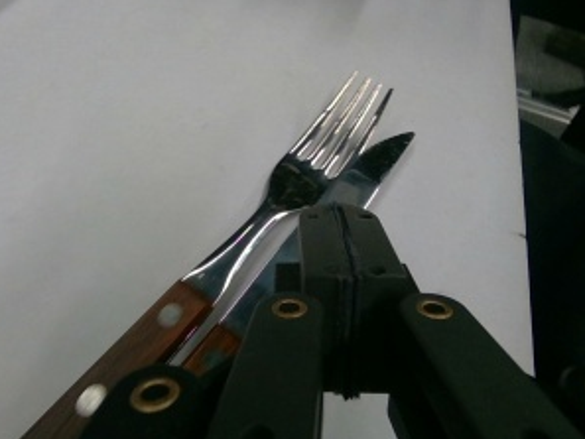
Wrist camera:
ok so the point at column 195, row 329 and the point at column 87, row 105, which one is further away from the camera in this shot point at column 87, row 105
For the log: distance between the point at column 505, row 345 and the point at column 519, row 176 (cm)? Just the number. 7.7
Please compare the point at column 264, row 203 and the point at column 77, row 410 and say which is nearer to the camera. point at column 77, row 410
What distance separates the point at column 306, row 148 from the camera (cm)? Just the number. 17.0
